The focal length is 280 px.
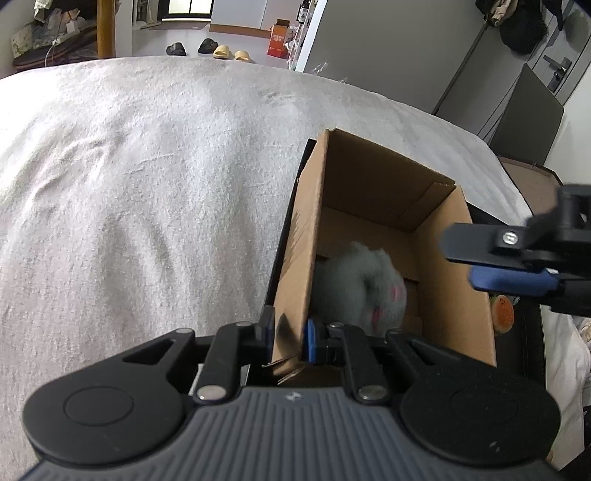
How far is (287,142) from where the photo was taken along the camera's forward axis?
35.9 centimetres

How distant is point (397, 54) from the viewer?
112.8cm

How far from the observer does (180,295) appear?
0.664 feet

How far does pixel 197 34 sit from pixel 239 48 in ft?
1.809

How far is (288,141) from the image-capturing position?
361mm

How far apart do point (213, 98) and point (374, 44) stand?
1.194 meters

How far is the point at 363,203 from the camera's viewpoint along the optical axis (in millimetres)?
253

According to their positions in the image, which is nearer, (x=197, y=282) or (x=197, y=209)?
(x=197, y=282)

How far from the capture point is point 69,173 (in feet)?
0.803

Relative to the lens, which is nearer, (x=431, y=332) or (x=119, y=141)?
(x=431, y=332)

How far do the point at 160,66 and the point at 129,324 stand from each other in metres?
0.511

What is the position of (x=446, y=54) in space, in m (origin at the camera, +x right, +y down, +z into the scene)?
(0.856, -1.066, 1.078)

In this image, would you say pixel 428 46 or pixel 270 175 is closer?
pixel 270 175

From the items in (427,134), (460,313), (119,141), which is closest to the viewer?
(460,313)

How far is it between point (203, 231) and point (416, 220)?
0.207m

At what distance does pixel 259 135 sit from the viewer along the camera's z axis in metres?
0.353

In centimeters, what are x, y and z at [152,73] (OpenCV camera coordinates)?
(-27.4, -33.6, 40.7)

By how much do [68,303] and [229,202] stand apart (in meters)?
0.184

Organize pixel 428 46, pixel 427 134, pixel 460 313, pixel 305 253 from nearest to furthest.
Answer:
pixel 305 253 < pixel 460 313 < pixel 427 134 < pixel 428 46

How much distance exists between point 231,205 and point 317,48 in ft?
4.246

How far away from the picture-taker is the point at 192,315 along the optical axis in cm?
19.6

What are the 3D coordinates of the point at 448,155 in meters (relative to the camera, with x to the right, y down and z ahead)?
(0.324, -0.188, 0.483)

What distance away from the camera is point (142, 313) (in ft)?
0.617
